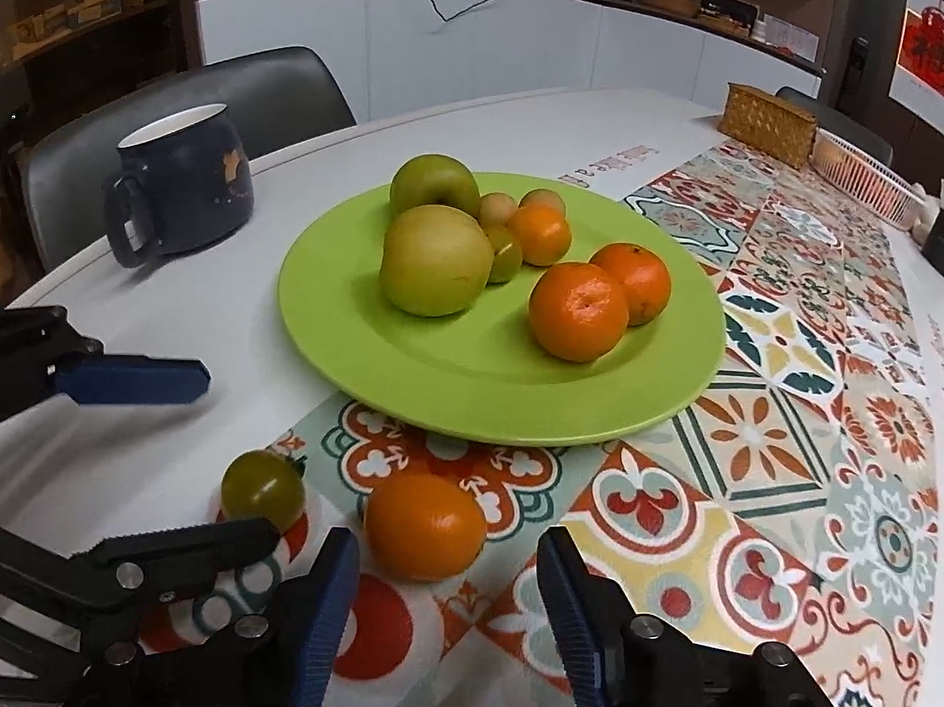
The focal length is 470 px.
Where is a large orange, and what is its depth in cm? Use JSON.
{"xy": [576, 304], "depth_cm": 16.9}
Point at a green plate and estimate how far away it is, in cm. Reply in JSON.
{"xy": [472, 376], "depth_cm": 18.0}
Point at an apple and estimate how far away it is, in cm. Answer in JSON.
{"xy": [430, 179], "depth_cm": 21.7}
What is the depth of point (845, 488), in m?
0.156
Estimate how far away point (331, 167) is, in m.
0.347
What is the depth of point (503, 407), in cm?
16.0
